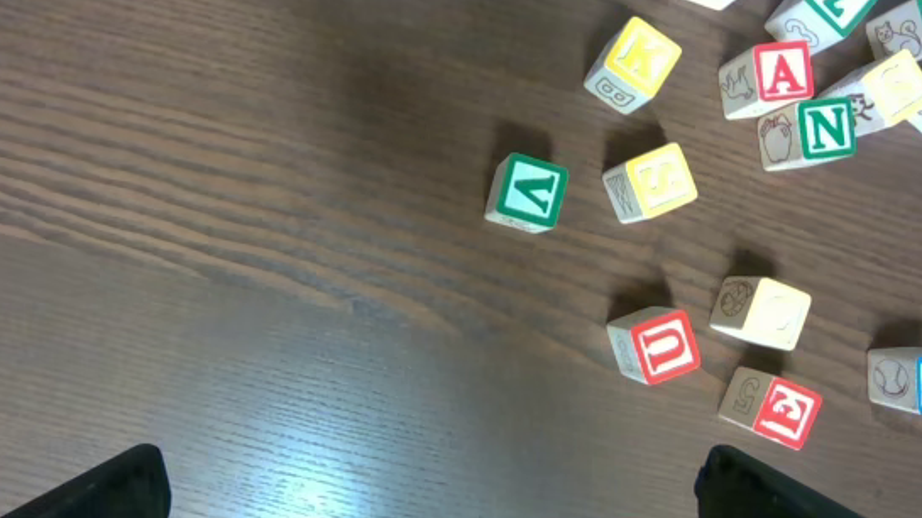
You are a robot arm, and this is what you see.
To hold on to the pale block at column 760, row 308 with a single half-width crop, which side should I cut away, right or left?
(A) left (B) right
A
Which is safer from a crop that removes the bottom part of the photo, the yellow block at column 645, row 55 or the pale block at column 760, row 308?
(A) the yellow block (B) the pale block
A
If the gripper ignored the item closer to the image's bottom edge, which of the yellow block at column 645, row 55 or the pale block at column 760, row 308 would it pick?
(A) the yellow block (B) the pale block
A
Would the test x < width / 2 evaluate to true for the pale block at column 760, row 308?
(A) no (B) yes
A
